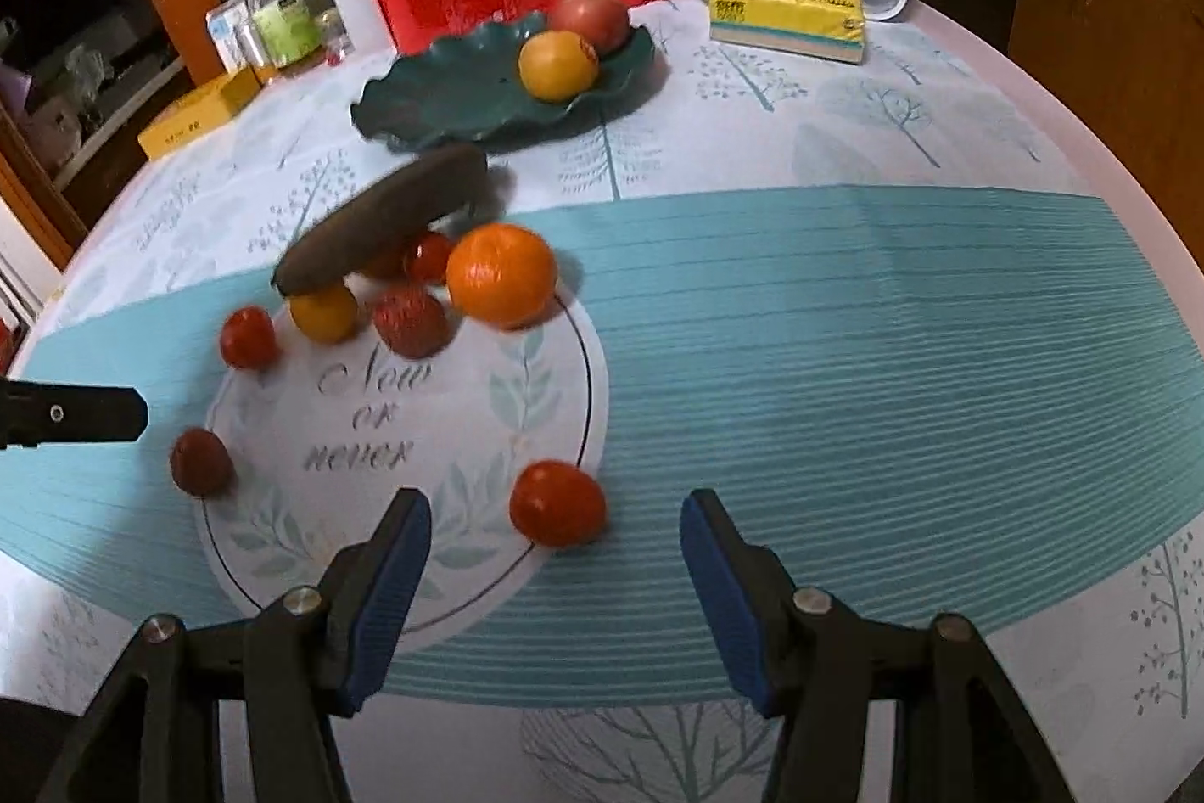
- Does moving the small red fruit at (558, 502) a short way to the left in the image take it farther from the yellow tissue pack?
- Yes
- Could the gripper sweep through the whole left half of the photo and hit the yellow tissue pack?
- No
- Which statement about distance from the camera is false: the small red fruit at (558, 502) is nearer or the yellow tissue pack is nearer?
- The yellow tissue pack is nearer
- Would a negative result for the width of the small red fruit at (558, 502) minus the width of the yellow tissue pack indicate a calculation mistake?
- No
